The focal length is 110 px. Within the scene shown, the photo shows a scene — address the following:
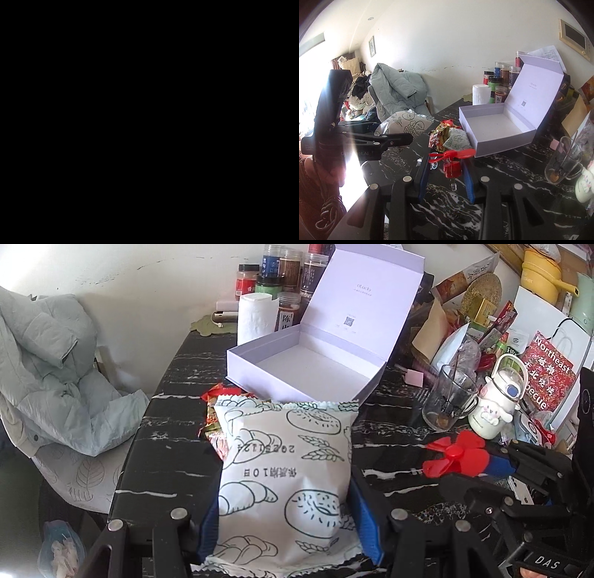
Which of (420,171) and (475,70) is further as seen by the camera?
(475,70)

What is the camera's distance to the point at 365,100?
1.631 m

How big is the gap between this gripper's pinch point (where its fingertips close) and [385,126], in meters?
0.116

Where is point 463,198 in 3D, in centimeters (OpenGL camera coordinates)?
(4.0, -15.6, -21.6)

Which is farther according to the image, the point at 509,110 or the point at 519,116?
the point at 509,110

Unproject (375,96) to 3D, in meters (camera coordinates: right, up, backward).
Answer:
(-0.547, 0.243, -0.746)

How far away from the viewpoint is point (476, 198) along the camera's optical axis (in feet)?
0.199

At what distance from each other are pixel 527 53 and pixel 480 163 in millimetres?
614

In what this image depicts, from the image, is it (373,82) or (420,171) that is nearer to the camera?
(420,171)

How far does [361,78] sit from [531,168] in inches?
103.07

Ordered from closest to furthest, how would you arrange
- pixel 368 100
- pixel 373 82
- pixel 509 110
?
pixel 509 110, pixel 373 82, pixel 368 100

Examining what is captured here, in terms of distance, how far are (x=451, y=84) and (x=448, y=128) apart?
632mm

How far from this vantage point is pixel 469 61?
0.657 meters

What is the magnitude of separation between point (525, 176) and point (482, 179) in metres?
0.258

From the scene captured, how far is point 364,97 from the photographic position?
1.623m

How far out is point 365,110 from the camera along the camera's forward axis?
64.60 inches

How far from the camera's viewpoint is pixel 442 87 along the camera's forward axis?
0.921 metres

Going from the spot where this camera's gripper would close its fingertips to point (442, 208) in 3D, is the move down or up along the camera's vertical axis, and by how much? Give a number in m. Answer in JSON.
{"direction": "down", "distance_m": 0.137}

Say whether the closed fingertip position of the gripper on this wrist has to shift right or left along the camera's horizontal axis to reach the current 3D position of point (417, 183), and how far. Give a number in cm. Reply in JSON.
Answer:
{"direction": "left", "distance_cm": 2.1}

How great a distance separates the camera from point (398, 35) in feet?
2.926

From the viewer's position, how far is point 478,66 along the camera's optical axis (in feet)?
2.093

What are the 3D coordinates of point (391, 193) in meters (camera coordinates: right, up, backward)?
(-0.037, -0.045, -0.063)

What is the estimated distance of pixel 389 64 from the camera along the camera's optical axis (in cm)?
127.7

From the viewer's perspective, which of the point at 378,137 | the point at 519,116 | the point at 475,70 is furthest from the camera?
the point at 475,70

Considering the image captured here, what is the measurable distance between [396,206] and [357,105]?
2278 millimetres

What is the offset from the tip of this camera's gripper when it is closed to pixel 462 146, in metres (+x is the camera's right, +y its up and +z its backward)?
(0.048, -0.015, -0.184)

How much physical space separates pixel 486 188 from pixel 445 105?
97.8cm
